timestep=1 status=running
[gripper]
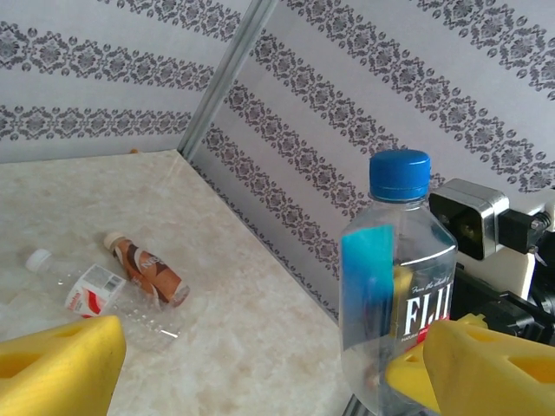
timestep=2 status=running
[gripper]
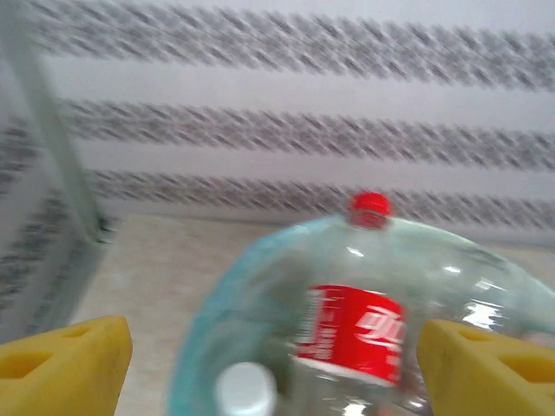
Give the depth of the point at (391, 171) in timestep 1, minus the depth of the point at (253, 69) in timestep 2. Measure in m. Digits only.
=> -0.300
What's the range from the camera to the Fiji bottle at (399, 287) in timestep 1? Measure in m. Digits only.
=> 0.184
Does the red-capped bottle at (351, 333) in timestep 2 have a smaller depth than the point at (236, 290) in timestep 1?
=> Yes.
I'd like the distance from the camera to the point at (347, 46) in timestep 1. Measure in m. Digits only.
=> 0.694
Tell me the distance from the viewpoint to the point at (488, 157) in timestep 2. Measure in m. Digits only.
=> 0.554
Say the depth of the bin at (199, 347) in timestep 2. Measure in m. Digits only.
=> 0.188
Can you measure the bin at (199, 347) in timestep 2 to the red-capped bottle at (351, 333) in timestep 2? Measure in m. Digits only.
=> 0.085
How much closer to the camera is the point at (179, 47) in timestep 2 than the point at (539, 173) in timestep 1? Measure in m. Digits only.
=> 0.129
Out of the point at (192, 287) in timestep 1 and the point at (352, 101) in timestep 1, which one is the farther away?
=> point at (352, 101) in timestep 1
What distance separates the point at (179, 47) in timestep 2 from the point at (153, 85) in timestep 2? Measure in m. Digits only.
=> 0.070
